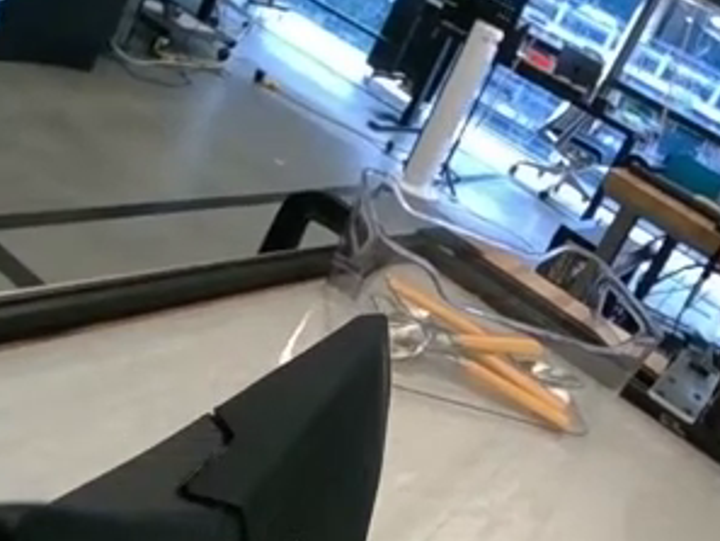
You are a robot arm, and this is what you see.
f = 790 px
- Depth-wise, point (321, 180) or point (204, 467): which comes first?
- Point (204, 467), I think.
- closest to cam between point (410, 389) and point (175, 8)?
- Point (410, 389) is in front.
- What depth would a depth sensor at the camera report for point (573, 127)? Give it in meters.
- Roughly 3.93 metres.
